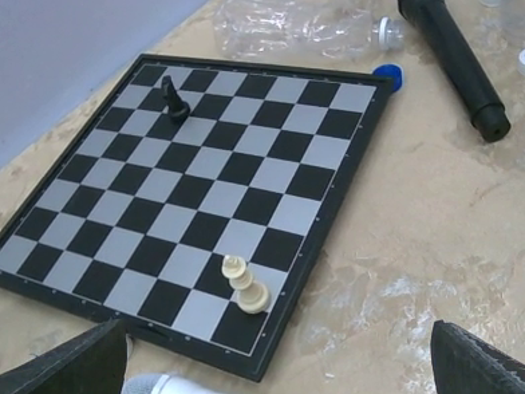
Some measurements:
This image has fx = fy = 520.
width of the bottle at pixel x=280, y=30? -> 54 millimeters
which is deeper the chessboard or the bottle at pixel x=280, y=30 -> The bottle, it's more distant.
